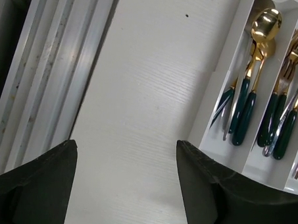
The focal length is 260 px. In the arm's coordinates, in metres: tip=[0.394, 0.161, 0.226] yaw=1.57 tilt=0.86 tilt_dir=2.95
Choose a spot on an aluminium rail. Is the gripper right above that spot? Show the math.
Aluminium rail: at (61, 54)
Going straight down, the gripper lands at: (97, 122)
Error right in the image ≈ -0.048 m
Error up in the image ≈ 0.092 m
Image right, in the arm's axes = (cos(yaw), sin(yaw)) = (cos(1.57), sin(1.57)) = (0.001, 1.000)
Image up, in the arm's axes = (-sin(yaw), cos(yaw)) = (-1.000, 0.001)
Move = error right · image right + error up · image up = -0.048 · (0.001, 1.000) + 0.092 · (-1.000, 0.001) = (-0.092, -0.048) m
Goal = tip + move = (0.394, 0.161) + (-0.092, -0.048) = (0.302, 0.113) m
Distance to move = √((-0.092)² + (-0.048)²) = 0.104 m
Lined up (within 0.02 m)? 0.104 ≥ 0.02, so no
